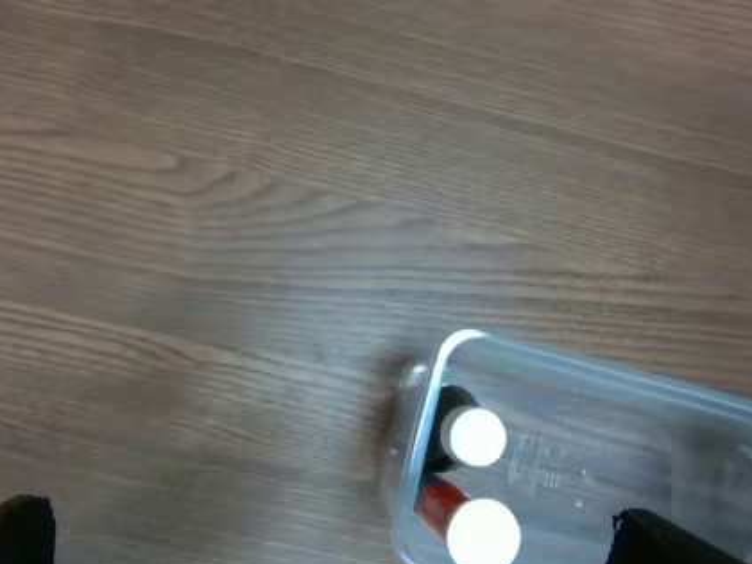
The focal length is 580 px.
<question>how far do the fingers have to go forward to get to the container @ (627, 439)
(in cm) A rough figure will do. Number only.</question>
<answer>28</answer>
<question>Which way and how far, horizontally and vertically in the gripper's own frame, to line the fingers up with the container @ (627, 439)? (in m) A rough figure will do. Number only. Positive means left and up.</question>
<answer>[-0.22, -0.19]</answer>
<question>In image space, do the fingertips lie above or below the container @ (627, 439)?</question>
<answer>below</answer>
